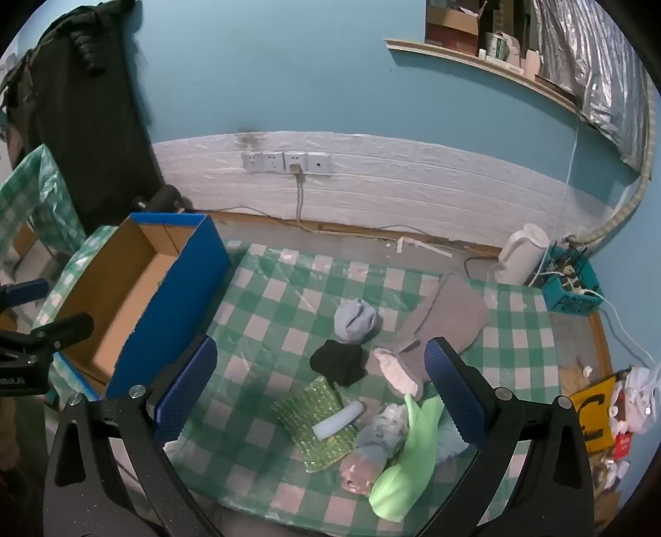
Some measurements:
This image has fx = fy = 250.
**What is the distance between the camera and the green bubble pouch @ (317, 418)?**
27.4cm.

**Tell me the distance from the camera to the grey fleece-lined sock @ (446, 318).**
33.6cm.

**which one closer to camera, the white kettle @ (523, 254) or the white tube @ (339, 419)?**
The white tube.

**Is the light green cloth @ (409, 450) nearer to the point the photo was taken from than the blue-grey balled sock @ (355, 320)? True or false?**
True.

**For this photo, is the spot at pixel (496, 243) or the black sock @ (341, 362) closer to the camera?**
The black sock @ (341, 362).

